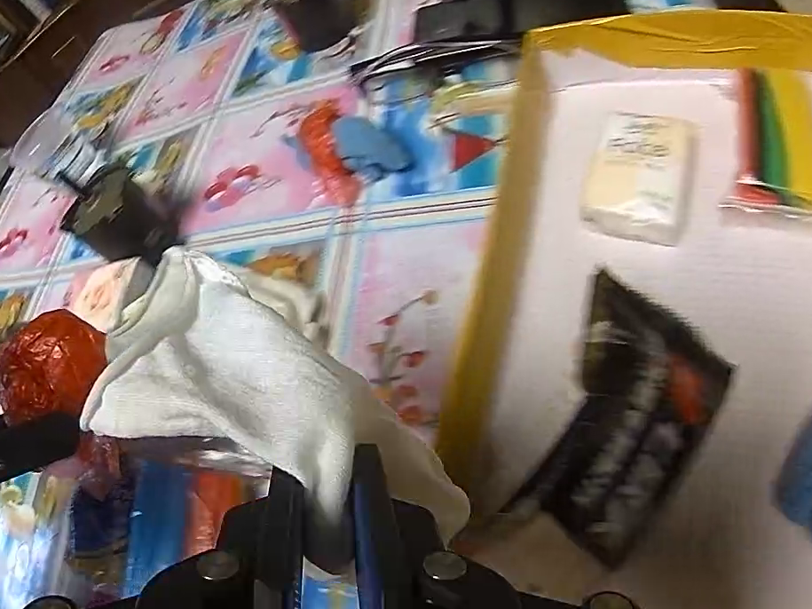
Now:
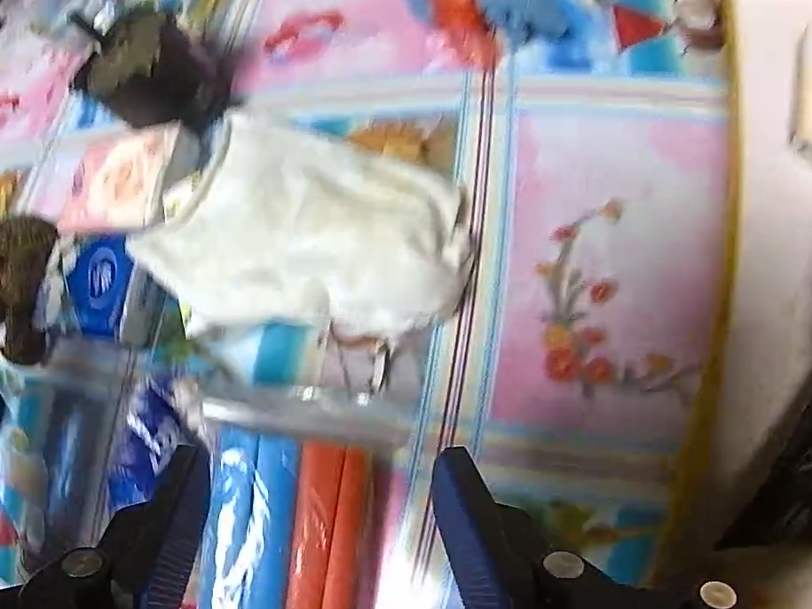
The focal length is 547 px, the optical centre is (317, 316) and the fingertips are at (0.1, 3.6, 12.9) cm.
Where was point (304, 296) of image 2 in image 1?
[202, 378]
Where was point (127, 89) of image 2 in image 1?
[98, 231]
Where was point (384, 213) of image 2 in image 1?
[262, 319]
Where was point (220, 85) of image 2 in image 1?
[169, 228]
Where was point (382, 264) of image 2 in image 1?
[251, 351]
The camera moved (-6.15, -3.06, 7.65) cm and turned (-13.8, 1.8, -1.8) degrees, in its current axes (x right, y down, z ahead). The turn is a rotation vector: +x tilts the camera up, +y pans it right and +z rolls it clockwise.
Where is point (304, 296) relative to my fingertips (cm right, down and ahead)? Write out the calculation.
Same point in image 1: (202, 378)
Lens distortion: small
Corrected for the turn = (202, 378) rotated by (13.8, -1.8, 1.8) degrees = (184, 242)
Parallax in x = 184 - 304 = -120 px
Pixels from centre = 184 - 317 = -133 px
Depth = (focal length * move right - pixels from centre * move ahead) / parallax = (547 * (-6.15) - (-133) * 7.65) / (-120) = (-3364.05 - (-1017.45)) / (-120) = -2346.6 / (-120) = 19.6 cm
Right of the camera = (x - centre x) * depth / focal length = (304 - 317) * 19.6 / 547 = -0.5 cm
Down from the camera = (y - centre y) * depth / focal length = (296 - 316) * 19.6 / 547 = -0.7 cm
Offset = (right, down, depth) - fingertips = (-0.5, -0.7, 19.6) - (0.1, 3.6, 12.9) = (-0.6, -4.3, 6.7) cm
Between the fingers? no
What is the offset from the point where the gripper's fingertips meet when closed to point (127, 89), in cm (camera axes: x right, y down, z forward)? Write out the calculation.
Same point in image 1: (98, 231)
Lens distortion: large, but it mostly cancels out here
Corrected for the turn = (98, 231) rotated by (13.8, -1.8, 1.8) degrees = (66, 78)
Parallax in x = 66 - 127 = -61 px
Pixels from centre = 66 - 317 = -251 px
Depth = (focal length * move right - pixels from centre * move ahead) / parallax = (547 * (-6.15) - (-251) * 7.65) / (-61) = (-3364.05 - (-1920.15)) / (-61) = -1443.9 / (-61) = 23.7 cm
Right of the camera: about -9.2 cm
Down from the camera: about -10.9 cm
Offset = (right, down, depth) - fingertips = (-9.2, -10.9, 23.7) - (0.1, 3.6, 12.9) = (-9.3, -14.5, 10.8) cm
Between the fingers? no
